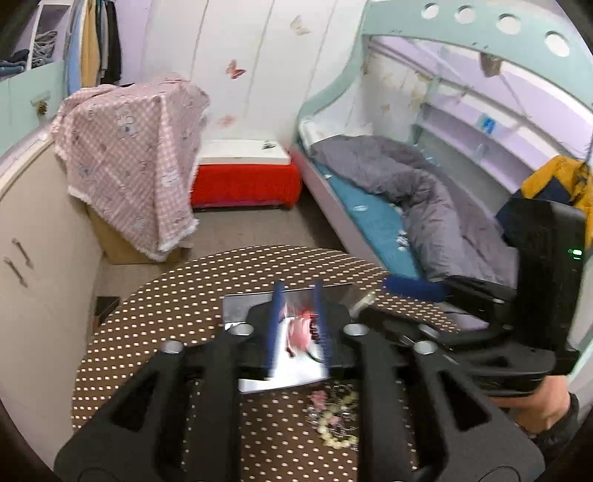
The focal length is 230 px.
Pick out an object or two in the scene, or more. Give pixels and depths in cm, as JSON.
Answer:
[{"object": "pink bunny charm", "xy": [300, 334], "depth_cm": 24.3}, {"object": "box", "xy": [245, 300], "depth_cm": 20.7}]

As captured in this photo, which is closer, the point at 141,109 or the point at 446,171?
the point at 141,109

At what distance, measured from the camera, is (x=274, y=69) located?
1.191 metres

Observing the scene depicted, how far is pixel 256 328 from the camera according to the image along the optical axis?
79mm

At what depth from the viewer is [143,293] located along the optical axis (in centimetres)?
23.0

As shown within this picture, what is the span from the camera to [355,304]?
23.8 cm

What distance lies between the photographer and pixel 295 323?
25.3 cm

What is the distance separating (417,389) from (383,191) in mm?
1174

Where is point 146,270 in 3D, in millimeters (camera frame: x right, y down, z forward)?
(-768, 207, 967)

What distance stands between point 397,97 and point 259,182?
1.334 m

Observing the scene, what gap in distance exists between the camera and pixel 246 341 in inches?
2.79

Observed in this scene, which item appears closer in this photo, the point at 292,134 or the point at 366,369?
the point at 366,369

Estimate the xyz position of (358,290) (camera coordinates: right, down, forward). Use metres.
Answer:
(0.067, 0.067, 0.238)

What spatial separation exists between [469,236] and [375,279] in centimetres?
94.7

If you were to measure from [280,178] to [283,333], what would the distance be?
121.8 centimetres

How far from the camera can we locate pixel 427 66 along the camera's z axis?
1.316 metres

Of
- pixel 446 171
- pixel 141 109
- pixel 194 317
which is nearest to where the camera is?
pixel 194 317

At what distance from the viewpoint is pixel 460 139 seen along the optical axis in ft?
4.449
